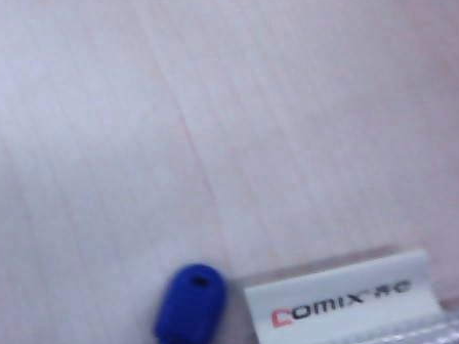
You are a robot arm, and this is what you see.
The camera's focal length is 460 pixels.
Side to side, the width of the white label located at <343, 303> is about 1.7cm.
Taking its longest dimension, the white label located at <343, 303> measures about 4.3cm.
